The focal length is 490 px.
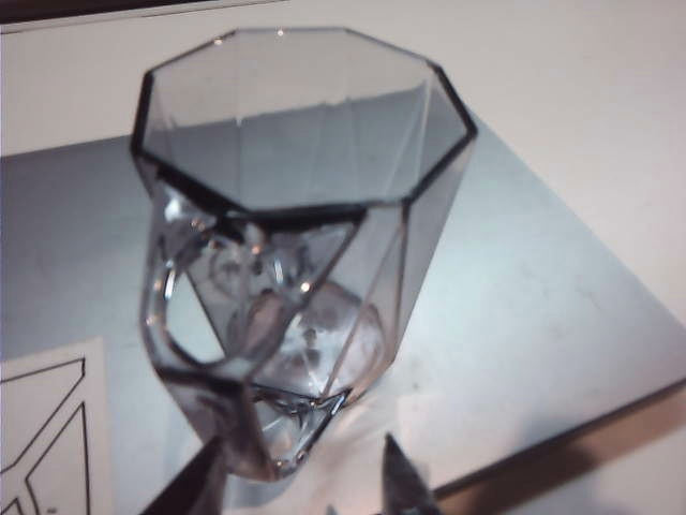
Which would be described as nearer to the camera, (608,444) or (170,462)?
(170,462)

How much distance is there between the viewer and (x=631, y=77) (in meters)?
0.398

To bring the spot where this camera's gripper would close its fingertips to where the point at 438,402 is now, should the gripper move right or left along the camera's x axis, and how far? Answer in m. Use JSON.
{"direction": "right", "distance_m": 0.041}

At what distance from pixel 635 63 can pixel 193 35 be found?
0.373 meters

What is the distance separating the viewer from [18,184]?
243 millimetres

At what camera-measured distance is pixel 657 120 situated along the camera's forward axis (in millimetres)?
355

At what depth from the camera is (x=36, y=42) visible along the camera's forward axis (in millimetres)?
383

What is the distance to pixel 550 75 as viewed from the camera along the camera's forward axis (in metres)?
0.393

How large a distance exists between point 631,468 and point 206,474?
17.2cm

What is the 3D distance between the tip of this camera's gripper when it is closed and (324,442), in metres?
0.076

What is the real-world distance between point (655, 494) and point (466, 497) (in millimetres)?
71

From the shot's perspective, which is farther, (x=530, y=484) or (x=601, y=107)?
(x=601, y=107)

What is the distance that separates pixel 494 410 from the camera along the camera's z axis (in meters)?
0.178

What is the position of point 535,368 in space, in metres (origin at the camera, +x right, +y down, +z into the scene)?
(0.071, 0.043, 0.190)

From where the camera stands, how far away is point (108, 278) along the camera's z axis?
8.15 inches

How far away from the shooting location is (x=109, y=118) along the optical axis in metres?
0.319

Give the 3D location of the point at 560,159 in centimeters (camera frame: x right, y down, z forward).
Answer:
(13.5, -6.4, 31.7)

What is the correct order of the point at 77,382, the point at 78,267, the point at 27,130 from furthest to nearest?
the point at 27,130
the point at 78,267
the point at 77,382

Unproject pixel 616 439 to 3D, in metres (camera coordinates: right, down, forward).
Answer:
(0.104, 0.071, 0.193)

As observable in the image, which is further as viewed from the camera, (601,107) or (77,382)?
(601,107)

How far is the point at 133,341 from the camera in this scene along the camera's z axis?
0.188 metres

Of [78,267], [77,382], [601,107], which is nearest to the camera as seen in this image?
[77,382]

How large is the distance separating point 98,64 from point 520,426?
375 mm

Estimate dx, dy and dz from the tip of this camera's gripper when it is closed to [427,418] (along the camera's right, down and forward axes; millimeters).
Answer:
(36, 19, 79)

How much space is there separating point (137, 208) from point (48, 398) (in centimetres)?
9.8

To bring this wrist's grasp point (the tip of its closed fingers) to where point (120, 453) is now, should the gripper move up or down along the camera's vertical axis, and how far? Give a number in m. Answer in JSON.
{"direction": "down", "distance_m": 0.026}

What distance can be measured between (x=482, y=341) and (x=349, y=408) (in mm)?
61
